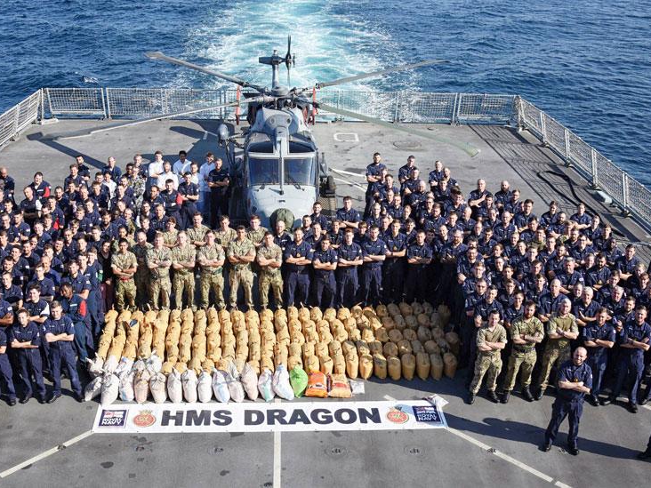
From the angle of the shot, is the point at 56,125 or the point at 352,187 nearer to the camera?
the point at 352,187

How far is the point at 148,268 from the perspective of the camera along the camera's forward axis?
13.4 m

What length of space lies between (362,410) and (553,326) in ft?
11.2

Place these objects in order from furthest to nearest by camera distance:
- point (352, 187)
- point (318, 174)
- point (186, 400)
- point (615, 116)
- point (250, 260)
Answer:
1. point (615, 116)
2. point (352, 187)
3. point (318, 174)
4. point (250, 260)
5. point (186, 400)

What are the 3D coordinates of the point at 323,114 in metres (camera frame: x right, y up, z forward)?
(-0.10, 5.48, 29.33)

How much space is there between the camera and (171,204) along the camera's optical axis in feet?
51.2

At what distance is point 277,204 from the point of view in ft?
50.3

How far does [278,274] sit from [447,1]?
51474 mm

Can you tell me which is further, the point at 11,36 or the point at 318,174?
the point at 11,36

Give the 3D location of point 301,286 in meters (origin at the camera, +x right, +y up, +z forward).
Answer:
(-0.48, -0.86, 13.92)

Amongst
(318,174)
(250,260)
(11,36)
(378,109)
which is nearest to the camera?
(250,260)

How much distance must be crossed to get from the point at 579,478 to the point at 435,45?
127 ft

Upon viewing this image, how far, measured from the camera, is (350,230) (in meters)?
13.7

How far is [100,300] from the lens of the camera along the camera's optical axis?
12.8 metres

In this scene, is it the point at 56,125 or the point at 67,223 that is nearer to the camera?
the point at 67,223

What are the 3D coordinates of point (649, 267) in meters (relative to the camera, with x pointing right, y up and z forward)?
(6.28, -0.45, 13.70)

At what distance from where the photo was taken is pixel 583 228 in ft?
48.3

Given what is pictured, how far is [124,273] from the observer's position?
13.2 metres

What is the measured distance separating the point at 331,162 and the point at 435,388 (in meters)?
10.8

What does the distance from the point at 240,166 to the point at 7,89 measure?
27647 millimetres

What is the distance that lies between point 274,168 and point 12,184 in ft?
20.7

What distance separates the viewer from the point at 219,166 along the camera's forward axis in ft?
56.2

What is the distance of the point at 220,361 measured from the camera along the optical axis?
11.9 meters
